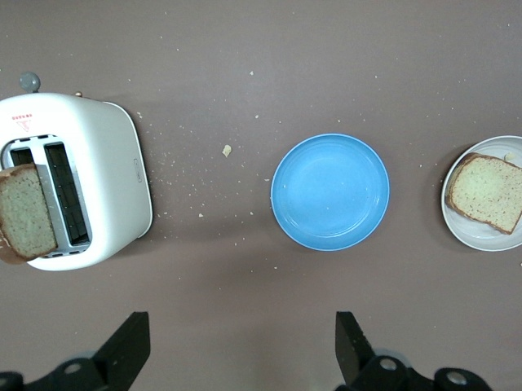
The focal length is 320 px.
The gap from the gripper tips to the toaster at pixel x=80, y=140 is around thirteen inches.
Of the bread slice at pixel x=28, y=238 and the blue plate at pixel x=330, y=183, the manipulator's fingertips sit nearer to the bread slice.
